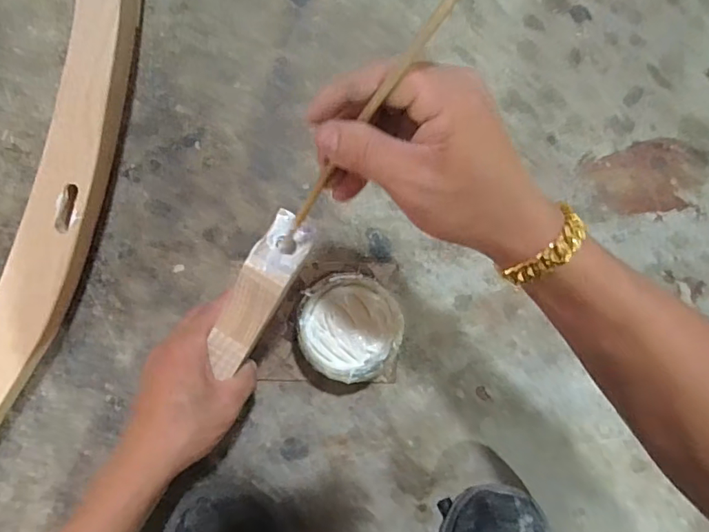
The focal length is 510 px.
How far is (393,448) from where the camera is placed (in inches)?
17.70

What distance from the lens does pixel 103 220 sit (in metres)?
0.43

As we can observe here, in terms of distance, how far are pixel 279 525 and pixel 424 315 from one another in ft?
0.72

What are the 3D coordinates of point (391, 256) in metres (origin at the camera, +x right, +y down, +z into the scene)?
(0.032, -0.008, 0.449)

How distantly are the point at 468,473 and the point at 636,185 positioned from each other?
29.8cm

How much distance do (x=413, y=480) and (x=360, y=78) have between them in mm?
355

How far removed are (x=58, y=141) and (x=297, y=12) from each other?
0.738 ft

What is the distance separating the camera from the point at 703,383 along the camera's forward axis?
236 mm

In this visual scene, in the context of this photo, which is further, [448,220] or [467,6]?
[467,6]

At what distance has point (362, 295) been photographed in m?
0.41

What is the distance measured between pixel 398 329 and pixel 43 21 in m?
0.40

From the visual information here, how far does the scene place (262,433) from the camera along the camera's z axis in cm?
44.3

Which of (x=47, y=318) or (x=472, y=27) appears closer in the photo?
(x=47, y=318)

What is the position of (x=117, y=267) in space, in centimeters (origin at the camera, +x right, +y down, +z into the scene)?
(-20.4, 0.1, 43.5)

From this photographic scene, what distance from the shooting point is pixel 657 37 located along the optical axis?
468 mm

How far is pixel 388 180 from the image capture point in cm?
23.4

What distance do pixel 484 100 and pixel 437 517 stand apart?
371mm

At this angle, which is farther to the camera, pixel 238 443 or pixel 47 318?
pixel 238 443

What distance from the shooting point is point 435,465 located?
0.45 meters

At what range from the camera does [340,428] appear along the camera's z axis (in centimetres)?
44.7

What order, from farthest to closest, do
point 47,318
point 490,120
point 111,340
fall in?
point 111,340 > point 47,318 > point 490,120

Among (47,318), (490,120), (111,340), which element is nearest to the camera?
(490,120)

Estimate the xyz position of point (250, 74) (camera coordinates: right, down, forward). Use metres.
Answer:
(-0.091, -0.167, 0.443)
